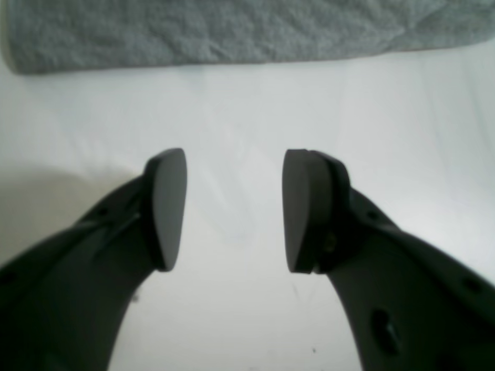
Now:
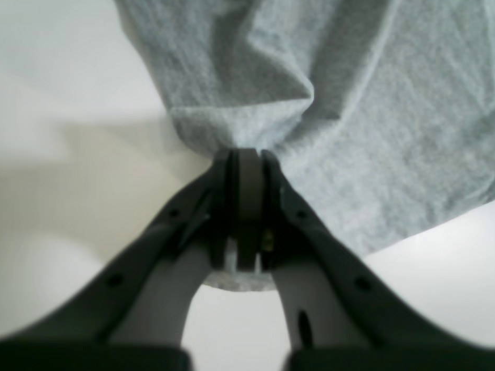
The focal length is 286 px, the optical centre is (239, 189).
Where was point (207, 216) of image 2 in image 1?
on the gripper
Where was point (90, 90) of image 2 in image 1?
out of view
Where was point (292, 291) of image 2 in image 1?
on the gripper
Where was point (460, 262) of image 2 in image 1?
[379, 156]
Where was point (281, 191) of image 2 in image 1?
on the gripper
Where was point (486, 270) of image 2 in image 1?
[411, 170]
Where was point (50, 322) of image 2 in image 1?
on the gripper
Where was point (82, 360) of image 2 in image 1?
on the gripper
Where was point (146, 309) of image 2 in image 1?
on the gripper
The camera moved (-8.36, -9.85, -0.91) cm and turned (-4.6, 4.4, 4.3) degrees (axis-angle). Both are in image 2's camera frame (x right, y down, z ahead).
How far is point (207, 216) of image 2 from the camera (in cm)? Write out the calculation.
Match in image 1: it moves with the camera, so can't triangulate
Depth ~ 8.9 cm
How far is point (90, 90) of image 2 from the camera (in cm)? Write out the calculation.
Match in image 1: out of view, so can't triangulate
Depth ~ 16.3 cm
